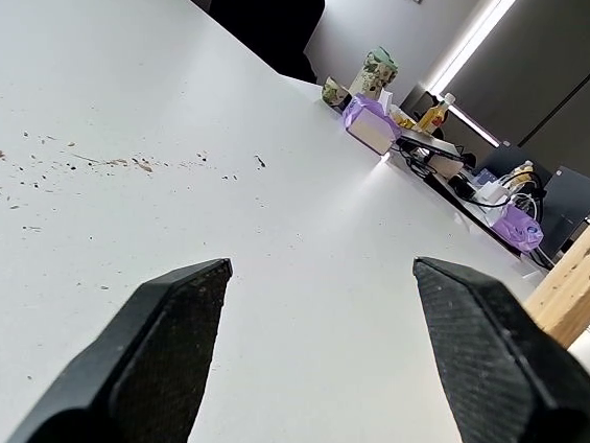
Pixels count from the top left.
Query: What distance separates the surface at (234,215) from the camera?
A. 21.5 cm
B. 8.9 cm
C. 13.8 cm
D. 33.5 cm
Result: A
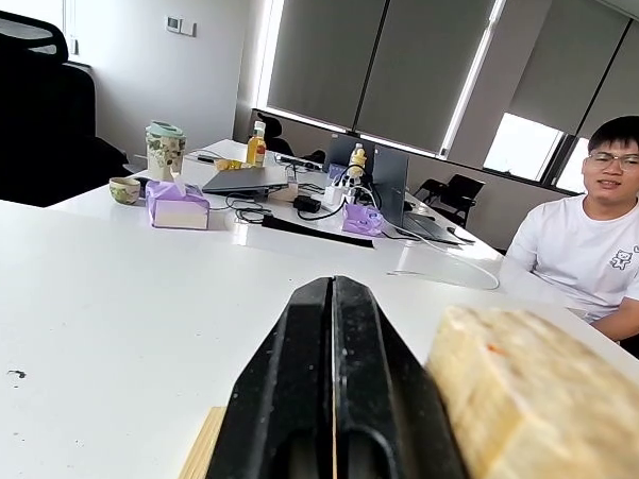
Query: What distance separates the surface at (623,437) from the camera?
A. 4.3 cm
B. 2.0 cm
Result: A
